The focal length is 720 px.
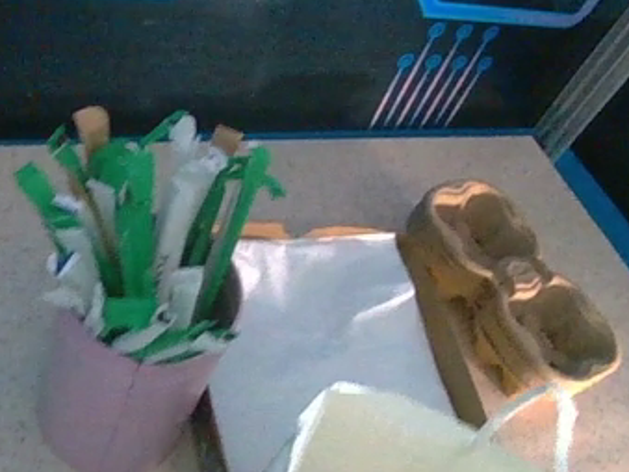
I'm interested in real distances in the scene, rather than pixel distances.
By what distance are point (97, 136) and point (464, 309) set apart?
412 mm

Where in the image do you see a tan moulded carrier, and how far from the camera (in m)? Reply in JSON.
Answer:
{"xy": [509, 292], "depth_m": 0.634}

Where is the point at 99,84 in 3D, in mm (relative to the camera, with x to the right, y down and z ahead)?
(-194, -136, 645)

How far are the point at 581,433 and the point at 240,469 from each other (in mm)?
339

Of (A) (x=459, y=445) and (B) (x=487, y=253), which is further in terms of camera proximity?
(B) (x=487, y=253)

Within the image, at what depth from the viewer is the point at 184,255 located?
40.7cm

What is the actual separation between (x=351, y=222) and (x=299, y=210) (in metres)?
0.055

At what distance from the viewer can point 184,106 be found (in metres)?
0.708

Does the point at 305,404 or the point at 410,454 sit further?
the point at 305,404

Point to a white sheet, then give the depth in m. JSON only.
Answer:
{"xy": [333, 329], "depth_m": 0.581}

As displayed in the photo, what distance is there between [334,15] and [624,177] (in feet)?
1.458

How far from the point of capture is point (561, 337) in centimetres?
66.1

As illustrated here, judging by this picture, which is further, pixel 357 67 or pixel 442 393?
pixel 357 67

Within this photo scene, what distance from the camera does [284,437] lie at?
0.506 meters

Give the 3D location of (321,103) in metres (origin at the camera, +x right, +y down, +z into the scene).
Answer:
(0.006, -0.140, 0.785)

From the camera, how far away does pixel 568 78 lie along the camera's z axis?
36.84 inches

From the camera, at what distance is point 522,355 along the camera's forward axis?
597 mm

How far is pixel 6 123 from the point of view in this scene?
632 millimetres

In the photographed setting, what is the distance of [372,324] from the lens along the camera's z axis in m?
0.592
